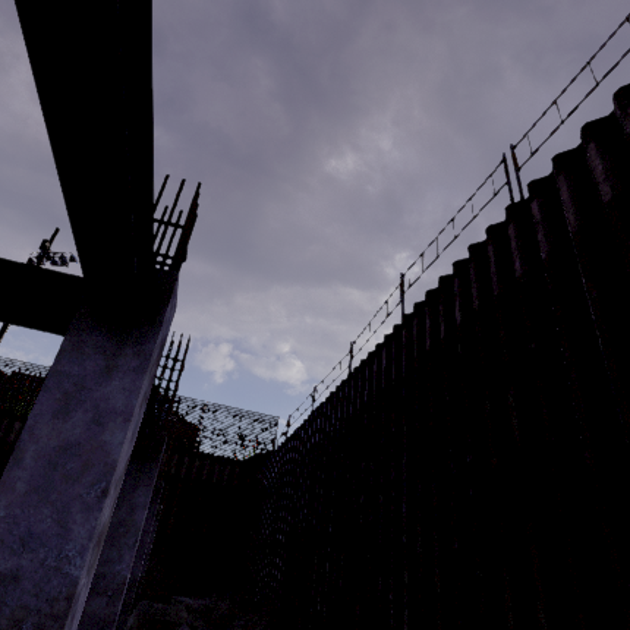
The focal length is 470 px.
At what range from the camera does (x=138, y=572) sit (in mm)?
11075

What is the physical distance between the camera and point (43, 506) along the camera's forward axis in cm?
265

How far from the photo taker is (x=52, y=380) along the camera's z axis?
2951mm

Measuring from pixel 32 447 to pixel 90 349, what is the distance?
677 millimetres

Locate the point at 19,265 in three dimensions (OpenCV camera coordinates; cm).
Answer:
(-228, -38, 339)

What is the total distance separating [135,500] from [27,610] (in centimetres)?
512

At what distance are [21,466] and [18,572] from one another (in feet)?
1.75

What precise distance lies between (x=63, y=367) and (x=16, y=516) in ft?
2.89

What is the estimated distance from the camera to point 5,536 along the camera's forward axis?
2541 millimetres

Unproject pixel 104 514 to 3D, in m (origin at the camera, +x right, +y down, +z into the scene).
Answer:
(-1.30, 1.20, 2.88)

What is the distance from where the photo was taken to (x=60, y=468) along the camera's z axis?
2.76 meters

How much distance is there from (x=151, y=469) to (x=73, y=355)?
5022 millimetres

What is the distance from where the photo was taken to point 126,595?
10.8 m

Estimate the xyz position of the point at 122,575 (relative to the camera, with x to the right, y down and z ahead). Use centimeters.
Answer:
(-277, 363, 679)

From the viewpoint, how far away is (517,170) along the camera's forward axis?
740cm

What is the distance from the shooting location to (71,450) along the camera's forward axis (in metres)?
2.82

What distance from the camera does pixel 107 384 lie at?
304cm
